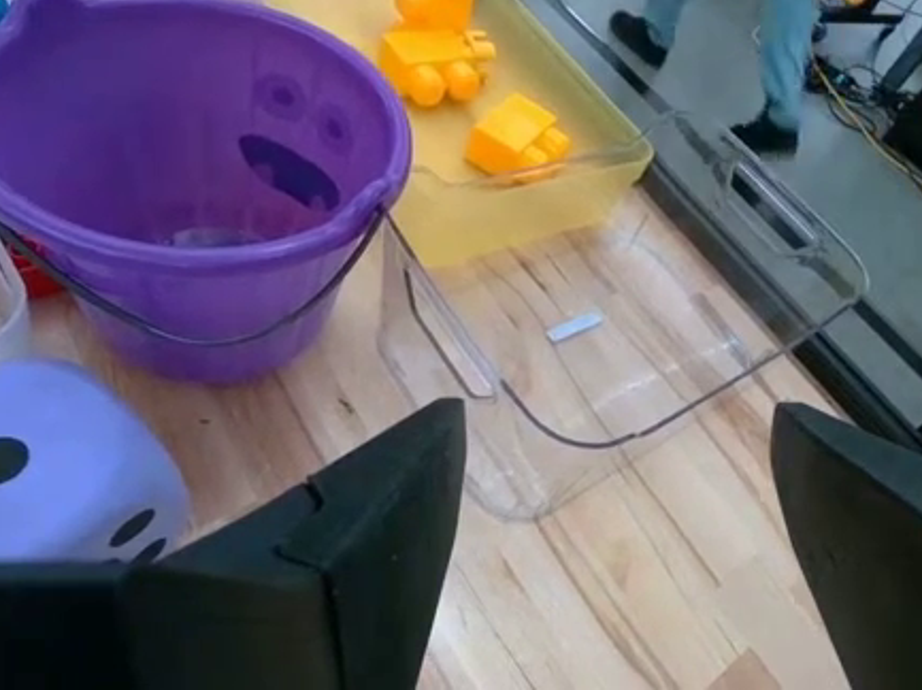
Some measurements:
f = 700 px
How far is the purple die located at (13, 482) displaced sideways from the gripper fingers?
1: left: 18.7 centimetres
2: right: 18.7 centimetres
1: left: 18.7 centimetres

From the gripper's perspective, how far above or below its aim is the purple die located at (13, 482)?
1: down: 7.5 centimetres
2: up: 7.5 centimetres
1: down: 7.5 centimetres

Report the depth value at the purple die located at (13, 482).
1: 40.4 centimetres
2: 131.8 centimetres
3: 22.3 centimetres
4: 73.0 centimetres
3: 22.3 centimetres

